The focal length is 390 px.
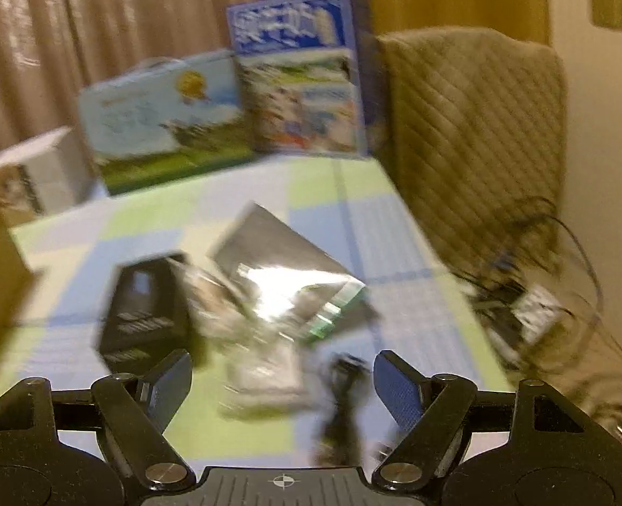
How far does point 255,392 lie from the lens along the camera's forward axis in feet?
0.88

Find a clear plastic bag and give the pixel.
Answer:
(263, 373)

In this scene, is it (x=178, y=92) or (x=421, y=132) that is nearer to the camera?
(x=178, y=92)

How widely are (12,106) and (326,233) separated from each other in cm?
171.9

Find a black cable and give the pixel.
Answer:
(343, 406)

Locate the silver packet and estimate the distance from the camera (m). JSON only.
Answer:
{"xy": [284, 266], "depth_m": 0.361}

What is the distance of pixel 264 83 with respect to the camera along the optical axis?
2.088ft

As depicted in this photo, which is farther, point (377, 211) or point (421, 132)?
point (421, 132)

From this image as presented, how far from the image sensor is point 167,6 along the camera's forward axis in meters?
1.27

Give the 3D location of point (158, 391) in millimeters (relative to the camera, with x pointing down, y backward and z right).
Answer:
(37, -96, -40)

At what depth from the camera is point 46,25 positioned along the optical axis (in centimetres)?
118.1

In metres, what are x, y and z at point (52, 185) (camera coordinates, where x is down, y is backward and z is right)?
(-0.127, -0.615, -0.469)

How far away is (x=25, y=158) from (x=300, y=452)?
2.212 feet

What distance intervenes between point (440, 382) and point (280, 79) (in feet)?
2.04

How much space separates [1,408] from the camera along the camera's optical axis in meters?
0.06

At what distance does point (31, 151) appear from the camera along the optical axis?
23.14 inches

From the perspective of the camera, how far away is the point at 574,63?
62.9 centimetres

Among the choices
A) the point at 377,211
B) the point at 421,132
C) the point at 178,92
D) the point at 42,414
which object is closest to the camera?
the point at 42,414

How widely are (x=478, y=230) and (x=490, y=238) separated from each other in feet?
0.14

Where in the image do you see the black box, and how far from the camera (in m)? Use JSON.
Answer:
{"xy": [148, 314], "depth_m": 0.325}

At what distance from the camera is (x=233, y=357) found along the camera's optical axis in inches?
12.39
